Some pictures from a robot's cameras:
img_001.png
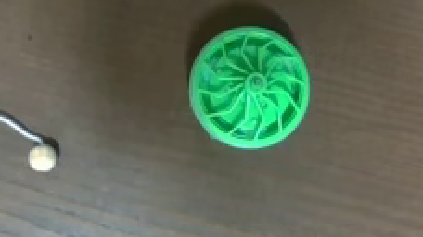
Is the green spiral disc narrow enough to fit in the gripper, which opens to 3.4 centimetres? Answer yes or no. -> no
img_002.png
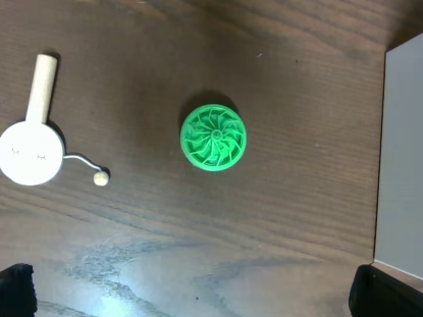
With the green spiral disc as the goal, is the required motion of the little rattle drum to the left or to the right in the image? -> right
